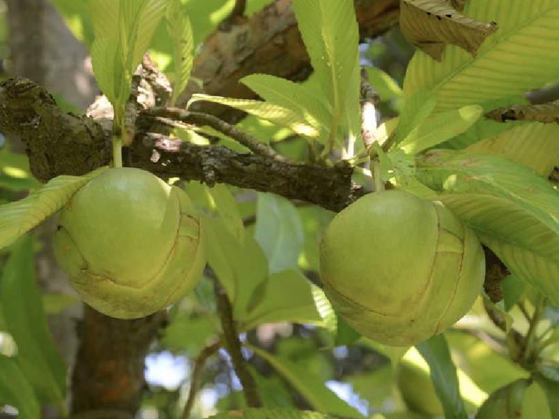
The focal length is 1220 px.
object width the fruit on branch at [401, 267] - 10 cm.
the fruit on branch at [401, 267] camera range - 75 cm.
